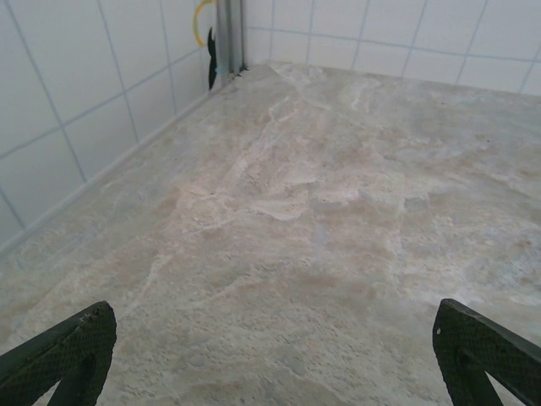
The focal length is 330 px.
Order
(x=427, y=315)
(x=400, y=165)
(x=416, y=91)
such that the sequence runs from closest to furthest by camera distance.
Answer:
(x=427, y=315) → (x=400, y=165) → (x=416, y=91)

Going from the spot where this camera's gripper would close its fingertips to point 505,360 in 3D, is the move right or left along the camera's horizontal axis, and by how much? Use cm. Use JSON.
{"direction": "right", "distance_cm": 4.7}

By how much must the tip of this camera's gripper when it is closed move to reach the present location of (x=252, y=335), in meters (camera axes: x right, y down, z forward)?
(-0.010, 0.033, 0.071)

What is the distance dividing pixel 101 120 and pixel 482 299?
1.157 feet

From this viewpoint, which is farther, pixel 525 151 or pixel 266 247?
pixel 525 151

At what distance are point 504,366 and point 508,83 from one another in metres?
0.506

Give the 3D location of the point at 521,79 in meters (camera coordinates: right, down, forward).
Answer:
(0.336, -0.166, 0.436)

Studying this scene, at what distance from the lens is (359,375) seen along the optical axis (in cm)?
15.2

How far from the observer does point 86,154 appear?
32.4 cm

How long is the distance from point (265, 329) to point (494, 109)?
38.7cm

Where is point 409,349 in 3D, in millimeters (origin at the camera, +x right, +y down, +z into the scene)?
(69, 71, 162)

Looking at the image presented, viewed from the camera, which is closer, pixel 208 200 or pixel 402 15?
pixel 208 200

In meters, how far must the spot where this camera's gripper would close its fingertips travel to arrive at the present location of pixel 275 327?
0.081

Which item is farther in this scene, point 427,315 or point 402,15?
point 402,15

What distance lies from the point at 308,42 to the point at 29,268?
1.518 ft

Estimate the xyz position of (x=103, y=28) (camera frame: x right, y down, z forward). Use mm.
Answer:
(-156, -166, 309)

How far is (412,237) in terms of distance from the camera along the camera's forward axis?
22.2cm

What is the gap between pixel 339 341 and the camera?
0.165m

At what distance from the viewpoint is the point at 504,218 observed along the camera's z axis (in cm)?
23.7

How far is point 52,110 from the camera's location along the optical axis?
11.03 inches

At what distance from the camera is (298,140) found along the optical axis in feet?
1.051

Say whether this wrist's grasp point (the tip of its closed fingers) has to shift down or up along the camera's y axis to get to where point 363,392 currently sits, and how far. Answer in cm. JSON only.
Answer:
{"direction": "down", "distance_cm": 5.1}

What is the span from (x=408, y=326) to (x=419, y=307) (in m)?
0.015

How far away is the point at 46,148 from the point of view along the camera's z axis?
283 mm

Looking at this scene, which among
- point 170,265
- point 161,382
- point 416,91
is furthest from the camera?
point 416,91

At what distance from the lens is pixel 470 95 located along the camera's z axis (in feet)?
1.376

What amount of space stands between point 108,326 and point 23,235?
24.9cm
